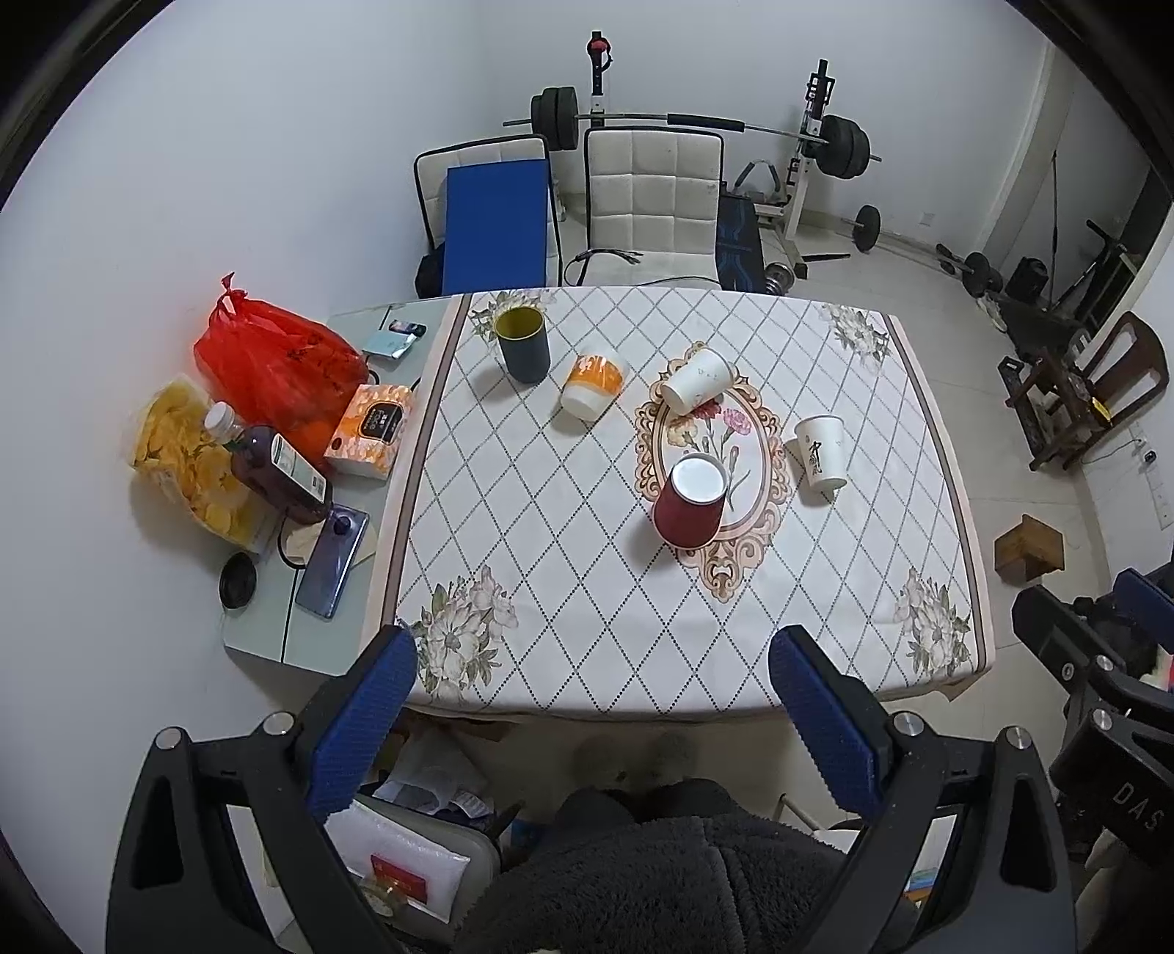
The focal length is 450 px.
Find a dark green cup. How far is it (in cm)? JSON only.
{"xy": [519, 329], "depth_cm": 60.3}
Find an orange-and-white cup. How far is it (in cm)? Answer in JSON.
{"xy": [596, 376], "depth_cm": 57.0}
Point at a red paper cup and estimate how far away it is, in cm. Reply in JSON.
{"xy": [687, 511], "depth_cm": 46.7}
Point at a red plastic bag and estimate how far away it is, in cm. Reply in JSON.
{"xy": [283, 369], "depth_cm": 51.4}
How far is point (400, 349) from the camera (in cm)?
69.6
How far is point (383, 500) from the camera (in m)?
0.586
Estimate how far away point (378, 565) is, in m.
0.544
